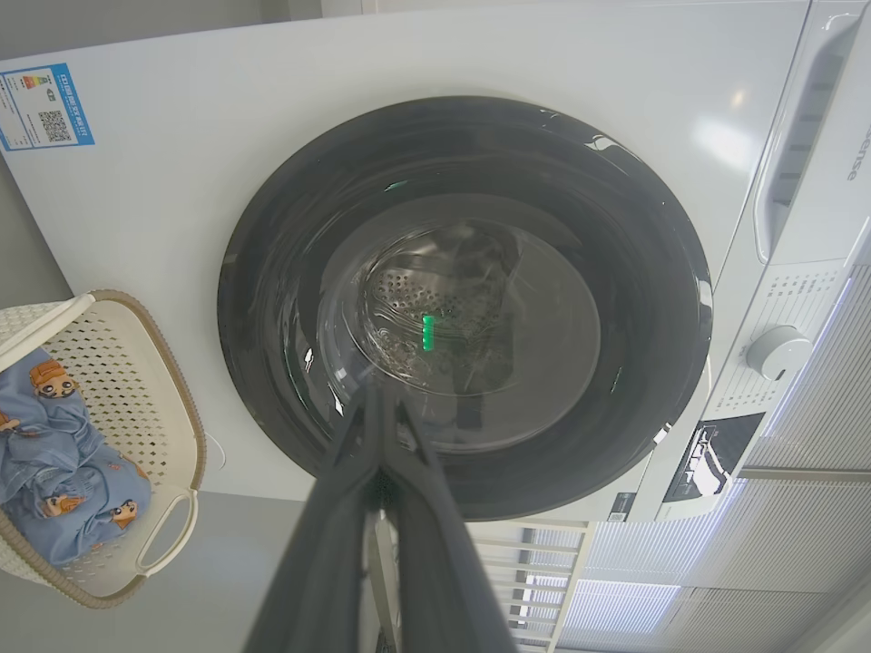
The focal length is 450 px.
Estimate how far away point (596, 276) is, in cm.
39.9
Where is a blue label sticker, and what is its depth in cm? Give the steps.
Position in the image: (27, 96)
Edges: (27, 69), (39, 148)
Apparent size = √((39 − 27)² + (148 − 69)²) = 80 px
Physical size ≈ 6.6 cm
Distance = focal length × physical size ÷ apparent size = 450 × 6.6 ÷ 80 = 37.1 cm
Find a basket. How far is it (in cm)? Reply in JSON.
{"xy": [96, 332], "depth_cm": 47.0}
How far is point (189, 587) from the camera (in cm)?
76.0
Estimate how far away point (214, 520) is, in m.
0.842
